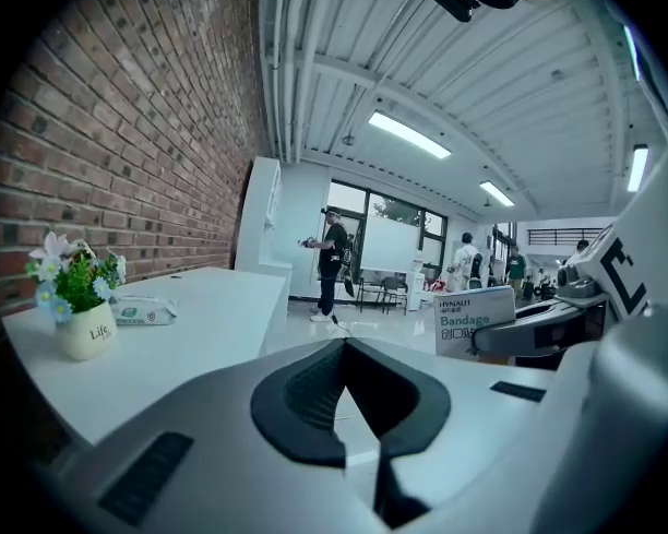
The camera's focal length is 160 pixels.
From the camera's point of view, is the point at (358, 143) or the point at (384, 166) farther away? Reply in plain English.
The farther one is the point at (384, 166).
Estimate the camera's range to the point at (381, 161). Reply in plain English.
It's about 2.8 metres away.
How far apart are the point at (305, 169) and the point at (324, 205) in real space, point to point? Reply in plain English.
My estimate is 0.8 metres.
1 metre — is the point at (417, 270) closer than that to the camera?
No
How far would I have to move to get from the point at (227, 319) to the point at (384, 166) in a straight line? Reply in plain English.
About 3.6 metres, straight-line.
